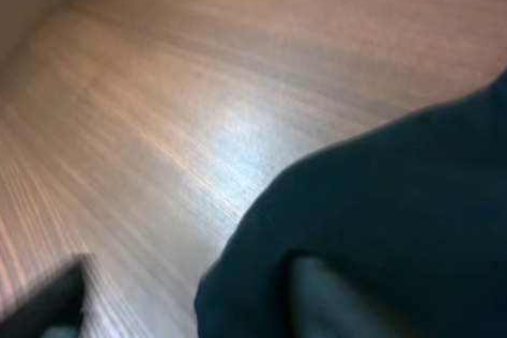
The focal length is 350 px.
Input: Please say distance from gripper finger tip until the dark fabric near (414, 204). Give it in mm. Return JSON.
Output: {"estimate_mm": 214}
